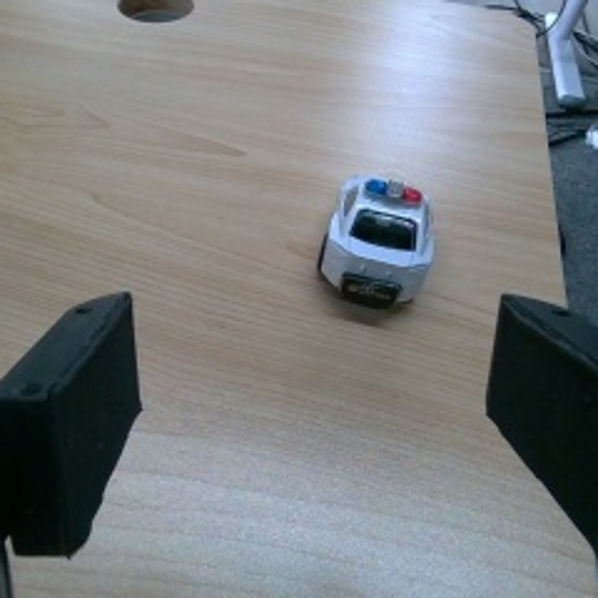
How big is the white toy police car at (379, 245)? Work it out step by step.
Physical size ≈ 4.7 cm
Endpoints: (360, 303), (400, 183)
Apparent size = sqrt((400 - 360)^2 + (303 - 183)^2) = 126 px
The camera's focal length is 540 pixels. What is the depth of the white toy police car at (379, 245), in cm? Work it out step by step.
Depth = focal length * physical size / apparent size = 540 * 4.7 / 126 = 20.1 cm
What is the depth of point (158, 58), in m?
0.317
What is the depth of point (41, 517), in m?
0.070
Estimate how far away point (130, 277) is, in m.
0.215
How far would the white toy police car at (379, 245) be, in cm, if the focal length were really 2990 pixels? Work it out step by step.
Depth = focal length * physical size / apparent size = 2990 * 4.7 / 126 = 111.5 cm
